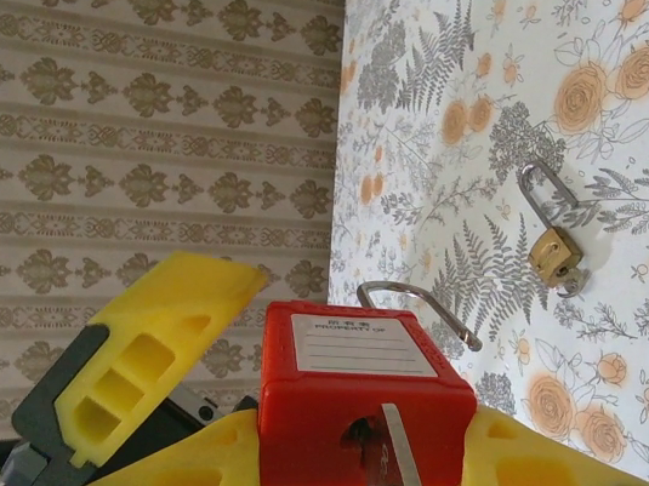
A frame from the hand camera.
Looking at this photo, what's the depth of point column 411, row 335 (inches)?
Estimated at 4.1 in.
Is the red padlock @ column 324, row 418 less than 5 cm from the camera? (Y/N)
N
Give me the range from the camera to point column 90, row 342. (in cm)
About 12.1 cm.
